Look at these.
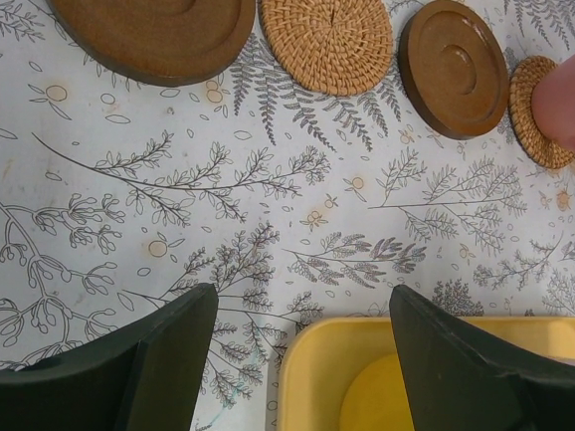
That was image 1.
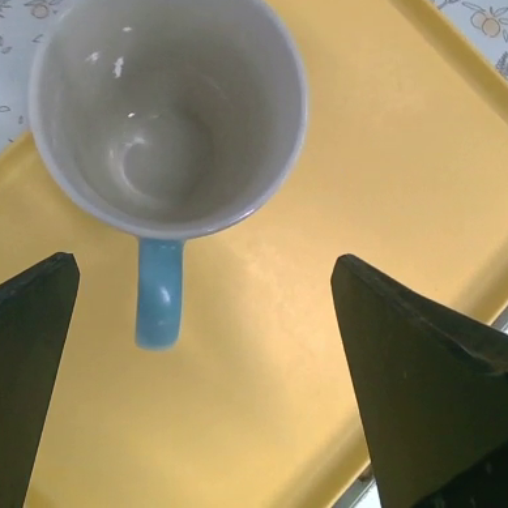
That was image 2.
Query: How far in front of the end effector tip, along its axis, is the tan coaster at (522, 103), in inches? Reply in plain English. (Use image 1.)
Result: The along-axis distance from the fingertips to the tan coaster at (522, 103) works out to 9.1 inches.
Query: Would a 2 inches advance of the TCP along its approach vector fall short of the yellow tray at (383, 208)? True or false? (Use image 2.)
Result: true
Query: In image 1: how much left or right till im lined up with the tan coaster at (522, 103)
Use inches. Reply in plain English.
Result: The left/right gap between the gripper fingers and the tan coaster at (522, 103) measures 7.6 inches right.
